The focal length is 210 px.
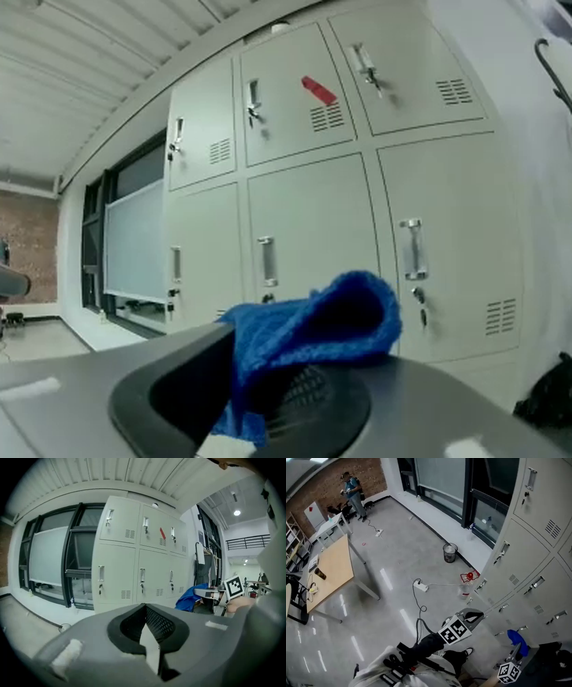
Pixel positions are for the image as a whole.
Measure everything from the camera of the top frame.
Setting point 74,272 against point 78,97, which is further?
point 74,272

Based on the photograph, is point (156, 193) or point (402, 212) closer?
point (402, 212)

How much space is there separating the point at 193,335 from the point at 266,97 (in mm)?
558

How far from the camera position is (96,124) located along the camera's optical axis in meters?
1.472

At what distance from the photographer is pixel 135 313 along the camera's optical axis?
174.0cm

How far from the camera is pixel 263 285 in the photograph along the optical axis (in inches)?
18.05

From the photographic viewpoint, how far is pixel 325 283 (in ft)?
1.381

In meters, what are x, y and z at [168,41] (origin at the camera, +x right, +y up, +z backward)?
(-0.824, 1.450, -1.076)

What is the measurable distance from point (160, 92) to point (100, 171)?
1.511m

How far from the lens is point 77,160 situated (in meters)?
1.704

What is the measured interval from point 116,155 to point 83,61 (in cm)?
105.9

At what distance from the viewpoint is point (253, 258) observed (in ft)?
1.542

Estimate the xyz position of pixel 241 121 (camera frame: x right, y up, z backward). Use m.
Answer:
(-0.112, 0.288, -0.500)

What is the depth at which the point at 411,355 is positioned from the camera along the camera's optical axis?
1.180ft

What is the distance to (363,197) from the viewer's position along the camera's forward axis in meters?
0.407

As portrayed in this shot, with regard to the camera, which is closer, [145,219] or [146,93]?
[146,93]

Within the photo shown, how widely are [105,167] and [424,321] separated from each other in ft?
9.752
